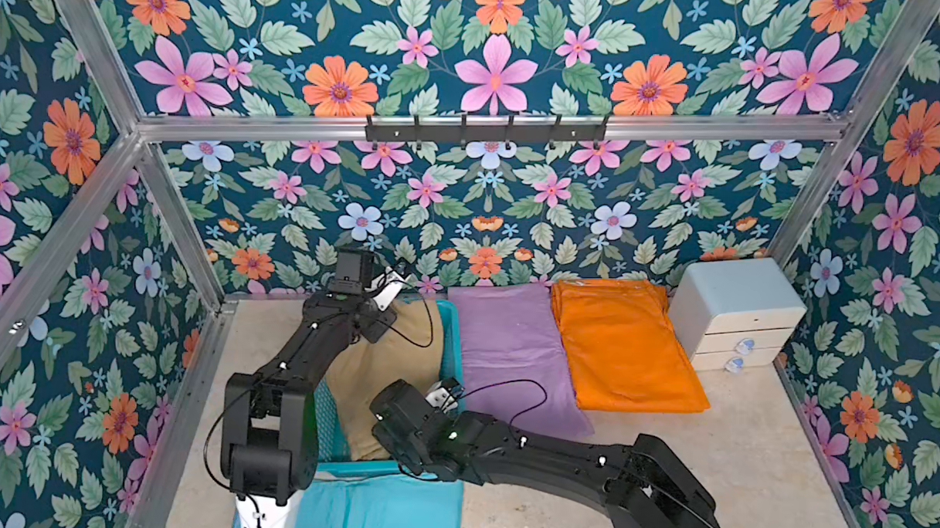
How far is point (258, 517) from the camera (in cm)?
62.6
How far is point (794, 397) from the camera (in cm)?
111.8
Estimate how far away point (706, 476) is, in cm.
96.5
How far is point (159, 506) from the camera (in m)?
0.955
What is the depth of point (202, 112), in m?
0.944
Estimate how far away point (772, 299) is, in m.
1.010
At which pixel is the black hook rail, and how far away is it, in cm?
(463, 133), 94.0 cm
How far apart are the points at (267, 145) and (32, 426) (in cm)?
56.7
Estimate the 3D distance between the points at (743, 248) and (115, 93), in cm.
118.3
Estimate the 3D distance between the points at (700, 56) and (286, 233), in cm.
80.0
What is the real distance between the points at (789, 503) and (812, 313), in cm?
37.5
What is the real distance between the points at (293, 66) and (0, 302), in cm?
52.8
